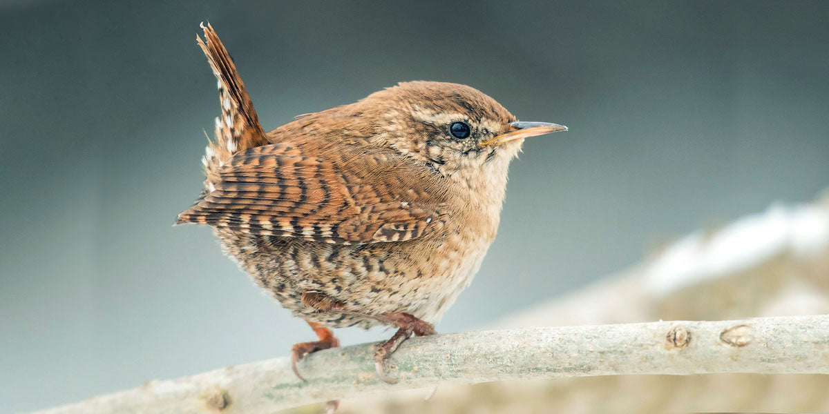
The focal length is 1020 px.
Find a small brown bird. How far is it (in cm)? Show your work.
Pixel: (358, 199)
Endpoints: (179, 216), (501, 199)
Apparent size = √((501 − 179)² + (216 − 199)²) = 322 px
Physical size ≈ 5.8 cm
Distance = focal length × physical size / apparent size = 1020 × 5.8 / 322 = 18.4 cm
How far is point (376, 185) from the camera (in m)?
0.183
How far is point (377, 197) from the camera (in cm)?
18.2
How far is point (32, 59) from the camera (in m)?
0.228
